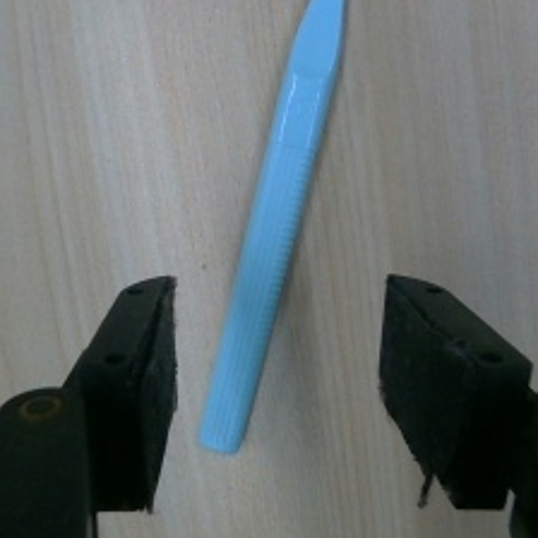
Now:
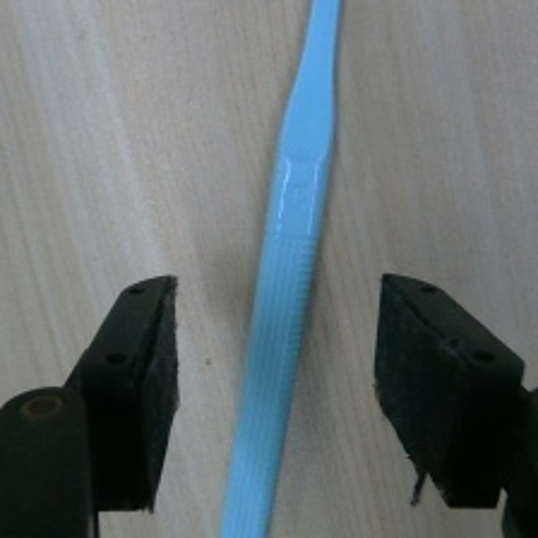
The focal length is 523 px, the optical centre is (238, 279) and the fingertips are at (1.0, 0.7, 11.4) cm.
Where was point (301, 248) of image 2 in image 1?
[300, 158]
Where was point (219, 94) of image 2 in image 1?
[239, 15]
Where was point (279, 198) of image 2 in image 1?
[284, 110]
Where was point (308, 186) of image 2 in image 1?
[311, 100]
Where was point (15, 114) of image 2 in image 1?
[50, 20]
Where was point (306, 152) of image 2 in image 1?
[312, 69]
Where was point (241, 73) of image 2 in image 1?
out of view
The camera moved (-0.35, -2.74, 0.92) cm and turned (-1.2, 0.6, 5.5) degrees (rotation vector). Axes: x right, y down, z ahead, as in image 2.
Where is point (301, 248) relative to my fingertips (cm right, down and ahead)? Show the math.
In image 1: (300, 158)
Lens distortion: small
With the camera's turn undone = (300, 158) rotated by (1.2, -0.6, -5.5) degrees = (282, 141)
Shift in y = 141 - 248 = -107 px
Pixels from centre = 141 - 279 = -138 px
Depth = (focal length × move down - pixels from centre × move ahead) / shift = (523 × (-2.74) - (-138) × 0.92) / (-107) = (-1433.02 - (-126.96)) / (-107) = -1306.06 / (-107) = 12.2 cm
Right of the camera = (x - centre x) × depth / focal length = (301 - 238) × 12.2 / 523 = 1.5 cm
Down from the camera = (y - centre y) × depth / focal length = (248 - 279) × 12.2 / 523 = -0.7 cm
From the fingertips = (right, down, depth) - fingertips = (1.5, -0.7, 12.2) - (1.0, 0.7, 11.4) = (0.5, -1.4, 0.8) cm
Between the fingers? maybe
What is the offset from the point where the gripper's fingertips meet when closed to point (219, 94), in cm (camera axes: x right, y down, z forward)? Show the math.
In image 1: (239, 15)
Lens distortion: small
With the camera's turn undone = (239, 15) rotated by (1.2, -0.6, -5.5) degrees = (207, 2)
Shift in y = 2 - 94 = -92 px
Pixels from centre = 2 - 279 = -277 px
Depth = (focal length × move down - pixels from centre × move ahead) / shift = (523 × (-2.74) - (-277) × 0.92) / (-92) = (-1433.02 - (-254.84)) / (-92) = -1178.18 / (-92) = 12.8 cm
Right of the camera = (x - centre x) × depth / focal length = (219 - 238) × 12.8 / 523 = -0.5 cm
Down from the camera = (y - centre y) × depth / focal length = (94 - 279) × 12.8 / 523 = -4.5 cm
From the fingertips = (right, down, depth) - fingertips = (-0.5, -4.5, 12.8) - (1.0, 0.7, 11.4) = (-1.5, -5.2, 1.4) cm
Between the fingers? no
